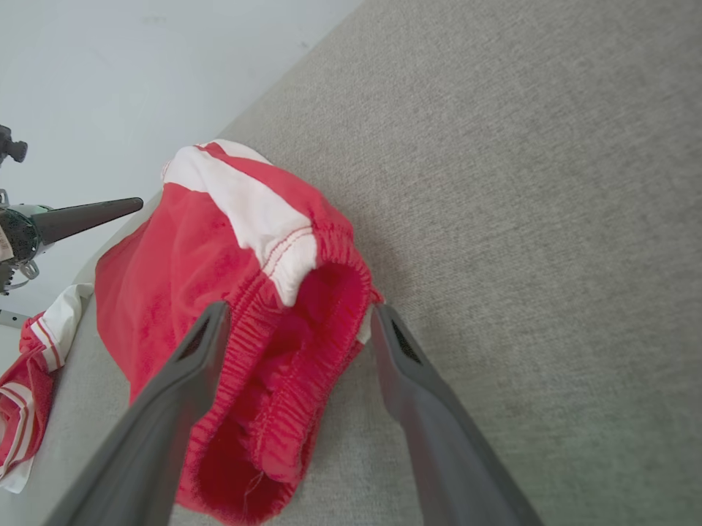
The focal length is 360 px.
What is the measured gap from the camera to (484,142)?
0.481ft

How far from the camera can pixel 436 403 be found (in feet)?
0.250

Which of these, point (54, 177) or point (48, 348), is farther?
point (54, 177)

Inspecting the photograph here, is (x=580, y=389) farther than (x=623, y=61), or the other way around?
(x=623, y=61)

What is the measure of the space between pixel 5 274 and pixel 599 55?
1.283ft

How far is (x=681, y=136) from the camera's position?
11.0cm

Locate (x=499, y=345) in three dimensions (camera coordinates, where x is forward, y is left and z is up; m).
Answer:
(0.120, -0.046, -0.026)

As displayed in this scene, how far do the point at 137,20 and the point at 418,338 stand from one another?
0.586 m

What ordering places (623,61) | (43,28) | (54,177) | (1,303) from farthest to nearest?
(1,303) > (54,177) > (43,28) > (623,61)

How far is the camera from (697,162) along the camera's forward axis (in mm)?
105

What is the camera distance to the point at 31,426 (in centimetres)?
32.1

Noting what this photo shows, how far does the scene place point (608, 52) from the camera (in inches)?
5.16

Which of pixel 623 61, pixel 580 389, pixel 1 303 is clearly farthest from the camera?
pixel 1 303

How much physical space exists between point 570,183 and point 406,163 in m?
0.066

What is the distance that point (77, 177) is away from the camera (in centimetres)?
68.5

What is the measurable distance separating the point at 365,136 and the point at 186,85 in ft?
1.650

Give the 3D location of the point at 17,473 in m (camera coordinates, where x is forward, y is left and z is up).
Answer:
(0.328, 0.356, -0.227)

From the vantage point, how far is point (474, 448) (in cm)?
6.7

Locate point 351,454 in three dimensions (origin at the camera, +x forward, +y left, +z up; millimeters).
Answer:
(137, 0, -73)

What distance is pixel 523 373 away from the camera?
113mm

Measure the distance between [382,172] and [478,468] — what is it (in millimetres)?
135

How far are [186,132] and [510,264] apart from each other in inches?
26.01

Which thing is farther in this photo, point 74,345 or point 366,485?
point 74,345
